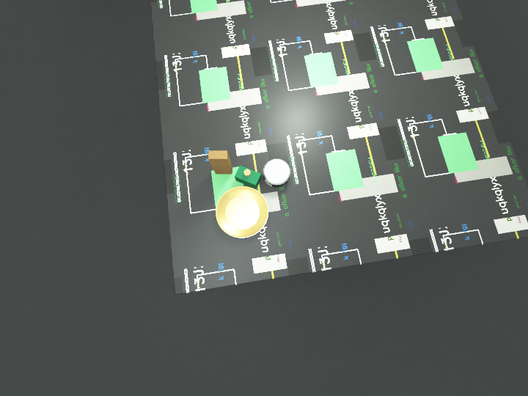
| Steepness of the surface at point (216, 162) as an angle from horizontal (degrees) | 89 |
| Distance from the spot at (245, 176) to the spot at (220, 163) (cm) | 9.0 |
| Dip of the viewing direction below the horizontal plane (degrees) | 76 |
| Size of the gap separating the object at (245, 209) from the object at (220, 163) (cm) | 4.8 |
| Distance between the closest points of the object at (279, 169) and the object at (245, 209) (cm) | 3.8 |
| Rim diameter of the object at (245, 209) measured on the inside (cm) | 15.4 |
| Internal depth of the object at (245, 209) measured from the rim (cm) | 1.3 |
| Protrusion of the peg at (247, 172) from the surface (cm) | 1.0 |
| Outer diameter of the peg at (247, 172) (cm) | 2.0 |
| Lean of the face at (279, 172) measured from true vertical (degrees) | 90 |
